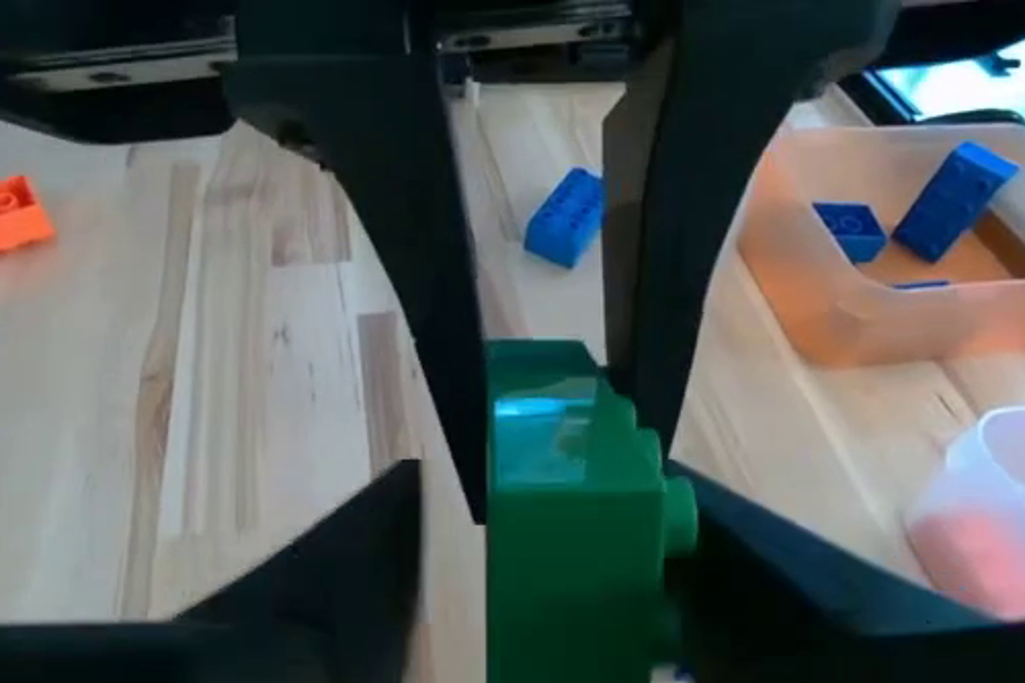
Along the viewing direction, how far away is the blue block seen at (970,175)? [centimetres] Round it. 37 cm
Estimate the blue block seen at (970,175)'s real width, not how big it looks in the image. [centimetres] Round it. 3 cm
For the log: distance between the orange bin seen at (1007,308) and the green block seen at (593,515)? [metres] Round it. 0.35 m
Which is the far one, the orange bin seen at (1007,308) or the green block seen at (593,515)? the orange bin
